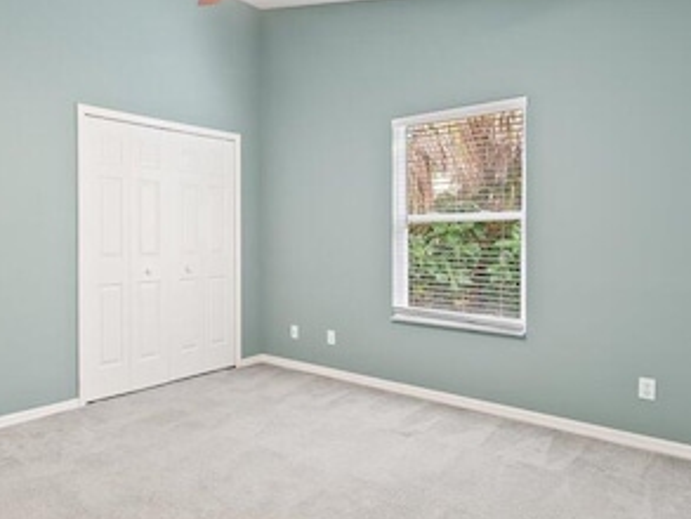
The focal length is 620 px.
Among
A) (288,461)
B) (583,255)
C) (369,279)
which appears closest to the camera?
(288,461)

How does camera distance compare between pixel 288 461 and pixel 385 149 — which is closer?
pixel 288 461

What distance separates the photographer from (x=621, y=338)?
4157 millimetres

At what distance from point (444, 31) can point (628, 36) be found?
1107 mm

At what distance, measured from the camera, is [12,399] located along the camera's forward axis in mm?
3445

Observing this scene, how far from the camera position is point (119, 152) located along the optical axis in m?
4.10

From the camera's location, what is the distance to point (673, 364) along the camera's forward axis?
404 cm

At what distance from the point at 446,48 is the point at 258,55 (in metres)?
1.70

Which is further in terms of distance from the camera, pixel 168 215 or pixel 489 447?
pixel 168 215

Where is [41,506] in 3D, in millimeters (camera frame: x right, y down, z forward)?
(-1330, 1083, 2516)

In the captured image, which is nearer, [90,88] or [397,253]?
[90,88]

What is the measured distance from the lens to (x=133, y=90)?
420 centimetres

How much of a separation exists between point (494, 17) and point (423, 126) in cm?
84

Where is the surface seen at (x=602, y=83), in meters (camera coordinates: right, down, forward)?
(1.45, -1.05, 4.11)

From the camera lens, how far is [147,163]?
4337 mm

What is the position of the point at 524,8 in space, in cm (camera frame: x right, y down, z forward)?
(108, -162, 430)

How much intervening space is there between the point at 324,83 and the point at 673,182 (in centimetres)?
247

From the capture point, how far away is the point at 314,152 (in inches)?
205

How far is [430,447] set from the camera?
3.74 m

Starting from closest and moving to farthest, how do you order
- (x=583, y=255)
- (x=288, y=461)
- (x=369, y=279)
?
(x=288, y=461), (x=583, y=255), (x=369, y=279)

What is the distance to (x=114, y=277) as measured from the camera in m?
4.11

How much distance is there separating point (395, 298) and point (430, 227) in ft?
1.94

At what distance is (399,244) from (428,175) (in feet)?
1.79
